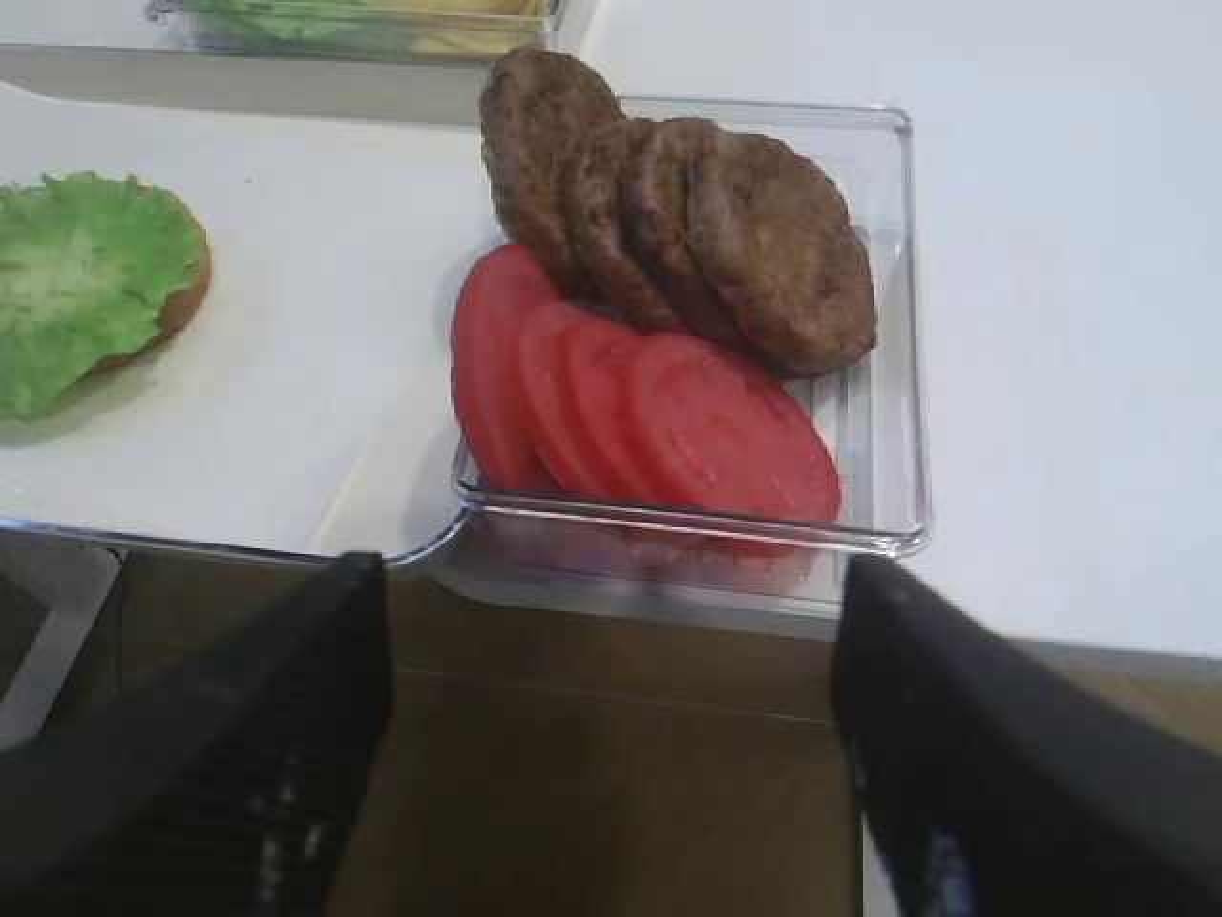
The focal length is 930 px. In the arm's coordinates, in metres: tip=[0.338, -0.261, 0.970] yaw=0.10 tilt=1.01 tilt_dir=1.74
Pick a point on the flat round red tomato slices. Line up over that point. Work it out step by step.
Flat round red tomato slices: pixel (650, 409)
Going straight down, the gripper lands at: (673, 865)
Error right in the picture ~ -0.001 m
Error up in the picture ~ 0.114 m
Picture right, in the arm's axes = (cos(yaw), sin(yaw)) = (cos(0.10), sin(0.10)) = (0.995, 0.100)
Picture up, in the arm's axes = (-sin(yaw), cos(yaw)) = (-0.100, 0.995)
Move = error right * picture right + error up * picture up = -0.001 * (0.995, 0.100) + 0.114 * (-0.100, 0.995) = (-0.012, 0.113) m
Goal = tip + move = (0.338, -0.261) + (-0.012, 0.113) = (0.326, -0.148) m
Distance to move = sqrt((-0.012)**2 + 0.113**2) = 0.114 m
Lined up before moving (within 0.02 m)? 0.114 >= 0.02, so no
